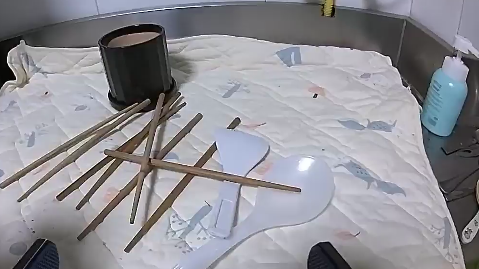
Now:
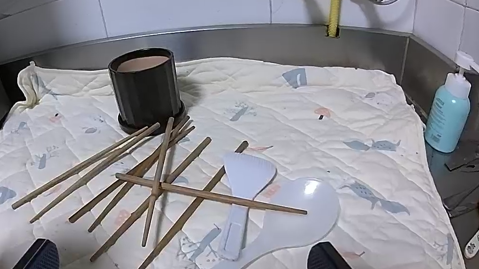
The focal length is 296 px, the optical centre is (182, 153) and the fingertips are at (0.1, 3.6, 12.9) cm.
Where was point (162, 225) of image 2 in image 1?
[151, 202]
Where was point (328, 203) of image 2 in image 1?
[323, 181]
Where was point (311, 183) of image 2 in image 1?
[305, 160]
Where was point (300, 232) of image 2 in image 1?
[294, 211]
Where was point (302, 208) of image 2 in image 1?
[296, 185]
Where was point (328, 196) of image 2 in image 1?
[322, 174]
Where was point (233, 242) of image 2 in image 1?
[224, 220]
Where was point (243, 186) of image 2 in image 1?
[235, 163]
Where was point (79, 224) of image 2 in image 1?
[67, 202]
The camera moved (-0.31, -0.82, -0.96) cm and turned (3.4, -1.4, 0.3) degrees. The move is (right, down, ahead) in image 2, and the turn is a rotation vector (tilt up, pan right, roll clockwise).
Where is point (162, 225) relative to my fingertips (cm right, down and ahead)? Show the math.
Same point in image 1: (151, 202)
Lens distortion: small
Without the rotation = (151, 202) rotated by (-3.4, 1.4, -0.3) degrees = (158, 220)
Disparity in y = 220 - 225 = -5 px, too small to triangulate
Depth by eye: about 32.0 cm
Right of the camera: about -2.2 cm
Down from the camera: about 8.0 cm
Offset = (right, down, depth) - fingertips = (-2.2, 8.0, 32.0) - (0.1, 3.6, 12.9) = (-2.3, 4.4, 19.1) cm
Between the fingers? no
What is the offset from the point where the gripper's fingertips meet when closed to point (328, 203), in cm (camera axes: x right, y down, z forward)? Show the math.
Same point in image 1: (323, 181)
Lens distortion: too large to triangulate
Depth by eye: about 28.2 cm
Right of the camera: about 15.5 cm
Down from the camera: about 5.3 cm
Offset = (right, down, depth) - fingertips = (15.5, 5.3, 28.2) - (0.1, 3.6, 12.9) = (15.4, 1.7, 15.3) cm
Between the fingers? no
